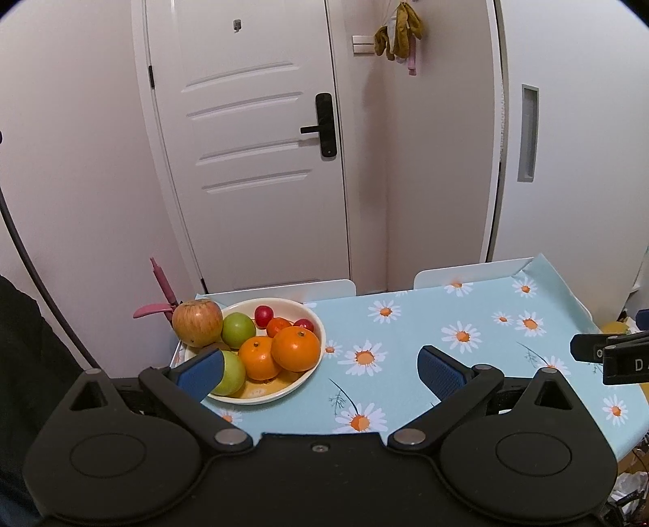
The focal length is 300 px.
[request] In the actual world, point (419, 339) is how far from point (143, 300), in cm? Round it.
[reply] around 102 cm
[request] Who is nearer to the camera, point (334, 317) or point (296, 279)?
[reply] point (334, 317)
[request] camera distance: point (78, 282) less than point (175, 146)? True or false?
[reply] true
